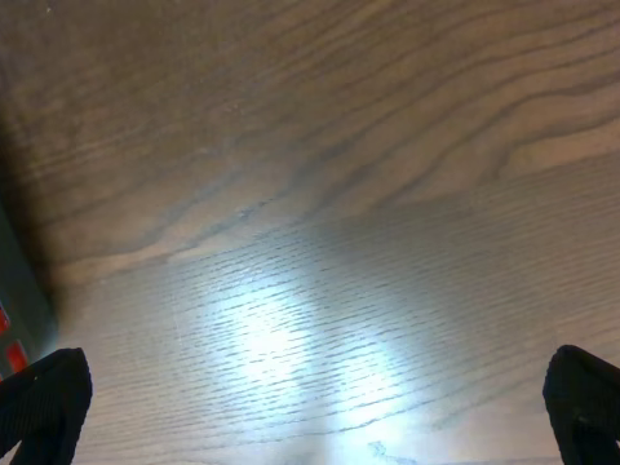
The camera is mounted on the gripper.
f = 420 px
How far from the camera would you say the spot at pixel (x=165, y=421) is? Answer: 33.7 cm
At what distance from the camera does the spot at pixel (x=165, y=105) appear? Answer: 25.8 cm
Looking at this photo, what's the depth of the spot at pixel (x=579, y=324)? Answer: 27.6 cm
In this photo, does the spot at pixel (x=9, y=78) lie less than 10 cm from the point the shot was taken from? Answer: no
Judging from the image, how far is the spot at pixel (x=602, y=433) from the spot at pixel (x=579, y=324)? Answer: 23.9 cm
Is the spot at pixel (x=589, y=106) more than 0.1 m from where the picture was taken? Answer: yes
